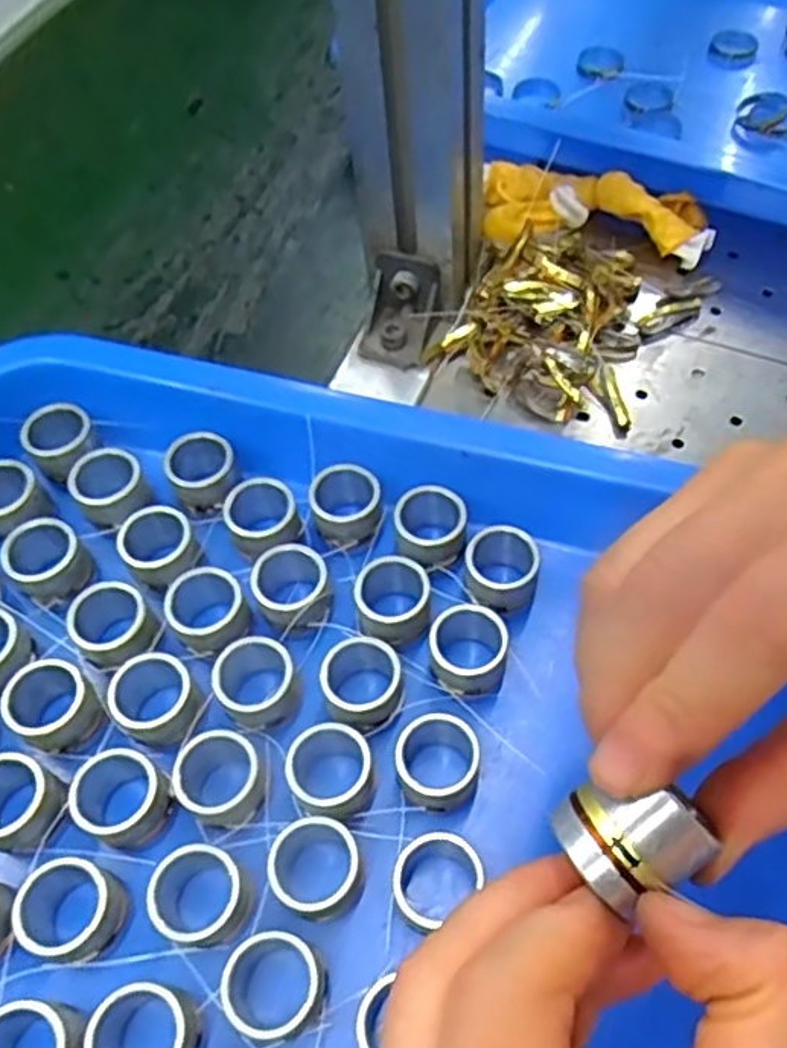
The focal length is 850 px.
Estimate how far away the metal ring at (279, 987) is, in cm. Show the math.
Opposite edges: (272, 930), (272, 1043)
Actual size ≈ 3.0 cm
Size in the image = 1043 - 930 = 113 px
Distance = focal length * actual size / size in the image = 850 * 3.0 / 113 = 22.6 cm
